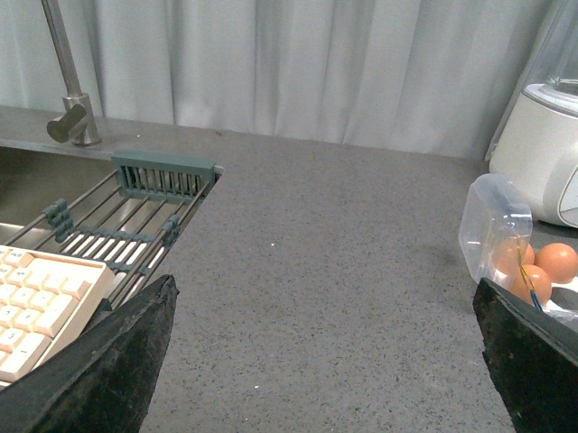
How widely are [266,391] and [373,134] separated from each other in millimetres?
555

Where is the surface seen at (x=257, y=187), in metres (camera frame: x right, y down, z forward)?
(-0.049, -0.056, 0.578)

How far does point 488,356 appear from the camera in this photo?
0.298 feet

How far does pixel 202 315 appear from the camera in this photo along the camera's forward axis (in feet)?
1.15

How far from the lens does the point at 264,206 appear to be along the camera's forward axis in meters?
0.53

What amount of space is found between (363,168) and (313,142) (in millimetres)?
139

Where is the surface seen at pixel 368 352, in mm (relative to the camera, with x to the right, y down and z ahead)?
(72, 118, 324)

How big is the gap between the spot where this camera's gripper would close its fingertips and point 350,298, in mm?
291

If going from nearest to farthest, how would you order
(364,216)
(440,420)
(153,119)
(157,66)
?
(440,420), (364,216), (157,66), (153,119)

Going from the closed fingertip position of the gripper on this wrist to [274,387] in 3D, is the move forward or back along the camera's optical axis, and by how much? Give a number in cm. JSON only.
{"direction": "forward", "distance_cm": 18.8}

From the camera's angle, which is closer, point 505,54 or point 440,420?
point 440,420

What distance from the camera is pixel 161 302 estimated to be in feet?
0.29

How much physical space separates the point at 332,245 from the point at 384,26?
0.40m

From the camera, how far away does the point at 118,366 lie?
7.2 cm

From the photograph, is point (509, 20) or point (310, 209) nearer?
point (310, 209)

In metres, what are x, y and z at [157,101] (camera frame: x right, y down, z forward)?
(-0.275, -0.253, 0.754)

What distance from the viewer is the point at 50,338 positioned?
29.1 cm

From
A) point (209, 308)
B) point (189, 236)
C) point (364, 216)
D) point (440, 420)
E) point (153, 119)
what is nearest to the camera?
point (440, 420)

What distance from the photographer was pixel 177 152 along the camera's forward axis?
679mm

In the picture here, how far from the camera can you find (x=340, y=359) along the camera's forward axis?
1.036ft

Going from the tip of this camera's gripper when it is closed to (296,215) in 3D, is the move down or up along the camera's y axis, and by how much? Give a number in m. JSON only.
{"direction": "up", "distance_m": 0.028}

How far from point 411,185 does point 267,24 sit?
1.260ft

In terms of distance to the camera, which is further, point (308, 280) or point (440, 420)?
point (308, 280)

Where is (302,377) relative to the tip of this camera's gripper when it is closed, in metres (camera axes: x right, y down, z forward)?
(0.001, 0.111, 0.197)

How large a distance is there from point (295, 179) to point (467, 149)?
360 millimetres

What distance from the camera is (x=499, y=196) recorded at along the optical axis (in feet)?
1.07

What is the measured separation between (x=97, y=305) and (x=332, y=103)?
54.4 centimetres
